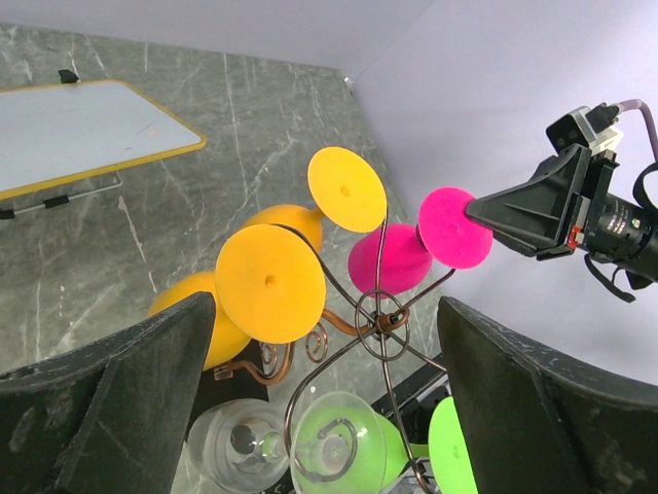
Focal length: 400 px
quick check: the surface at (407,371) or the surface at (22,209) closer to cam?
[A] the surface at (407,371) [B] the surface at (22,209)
B
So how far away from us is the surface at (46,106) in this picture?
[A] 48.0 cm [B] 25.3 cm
A
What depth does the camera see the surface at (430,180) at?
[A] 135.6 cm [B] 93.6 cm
B
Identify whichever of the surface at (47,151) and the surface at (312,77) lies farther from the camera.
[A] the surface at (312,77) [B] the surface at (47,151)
A
